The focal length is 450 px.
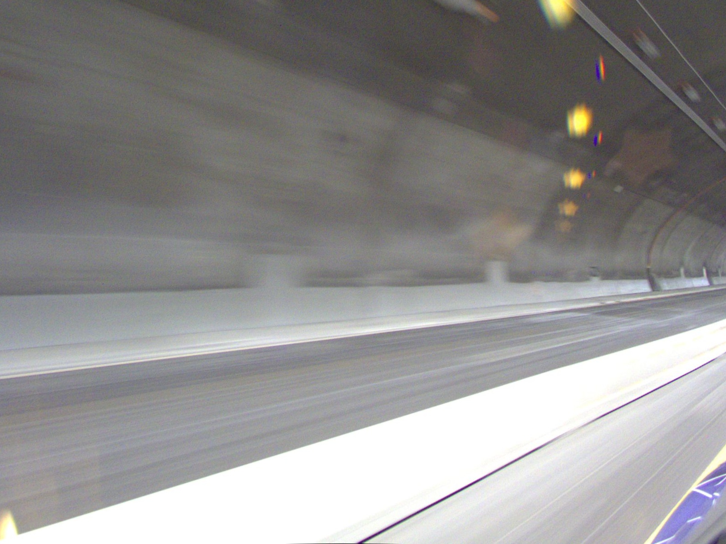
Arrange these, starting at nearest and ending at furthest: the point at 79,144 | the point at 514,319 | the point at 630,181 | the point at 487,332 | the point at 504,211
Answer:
1. the point at 79,144
2. the point at 487,332
3. the point at 514,319
4. the point at 504,211
5. the point at 630,181

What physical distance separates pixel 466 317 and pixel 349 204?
15.7ft

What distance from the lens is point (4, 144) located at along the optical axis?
6984mm

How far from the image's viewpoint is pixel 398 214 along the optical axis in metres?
13.5

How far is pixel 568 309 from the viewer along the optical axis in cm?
1703

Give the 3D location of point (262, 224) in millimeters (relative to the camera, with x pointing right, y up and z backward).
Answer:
(-2362, 1082, -10480)

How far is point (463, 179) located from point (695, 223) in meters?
29.7

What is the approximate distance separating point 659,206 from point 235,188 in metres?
26.7

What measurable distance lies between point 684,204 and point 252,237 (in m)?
30.3

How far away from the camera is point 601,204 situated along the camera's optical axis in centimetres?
2222

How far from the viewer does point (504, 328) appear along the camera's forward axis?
11.5 m

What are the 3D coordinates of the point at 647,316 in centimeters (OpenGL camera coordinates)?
(913, -136, -1492)

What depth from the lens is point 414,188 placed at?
44.4 feet

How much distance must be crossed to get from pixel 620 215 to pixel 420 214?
51.6ft

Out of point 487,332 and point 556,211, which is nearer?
point 487,332

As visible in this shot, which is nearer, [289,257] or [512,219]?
[289,257]

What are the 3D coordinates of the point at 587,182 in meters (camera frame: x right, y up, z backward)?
(9.66, 3.73, -19.82)

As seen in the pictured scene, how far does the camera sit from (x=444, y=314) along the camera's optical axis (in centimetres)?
1370

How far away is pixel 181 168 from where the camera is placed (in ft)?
29.3

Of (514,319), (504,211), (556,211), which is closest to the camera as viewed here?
(514,319)

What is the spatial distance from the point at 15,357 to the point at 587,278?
77.4 feet

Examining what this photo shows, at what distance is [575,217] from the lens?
2134 centimetres

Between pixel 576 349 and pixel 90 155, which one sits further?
pixel 576 349
